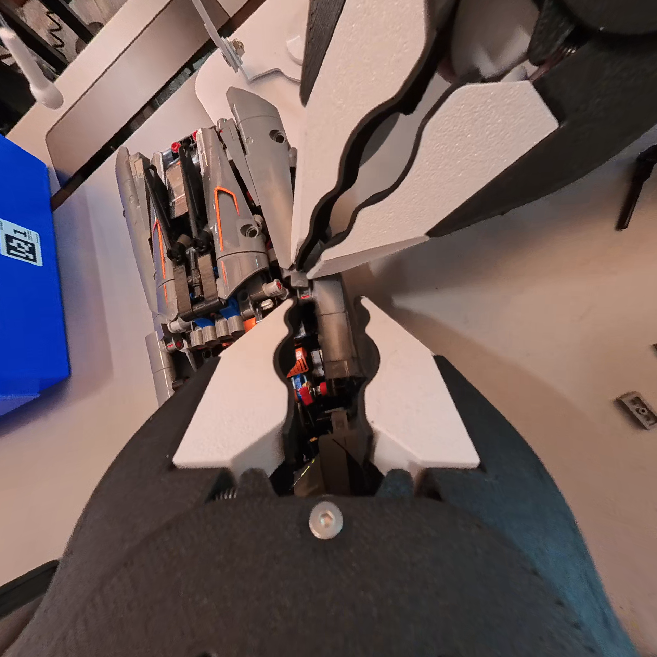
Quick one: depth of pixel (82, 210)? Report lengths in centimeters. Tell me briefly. In camera coordinates, pixel (82, 210) has a depth of 29.3 cm.
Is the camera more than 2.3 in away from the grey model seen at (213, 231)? Yes.
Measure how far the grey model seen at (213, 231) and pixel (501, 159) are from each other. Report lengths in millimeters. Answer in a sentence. In the real scene, the grey model seen at (213, 231) and pixel (501, 159) are separated by 127 mm, point to point.
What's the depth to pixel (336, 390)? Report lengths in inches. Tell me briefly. The camera sees pixel (336, 390) at a depth of 5.3 in.
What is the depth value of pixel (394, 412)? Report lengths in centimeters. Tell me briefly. The range from the camera to pixel (394, 412) is 7.4 cm.
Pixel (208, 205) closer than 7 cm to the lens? No.
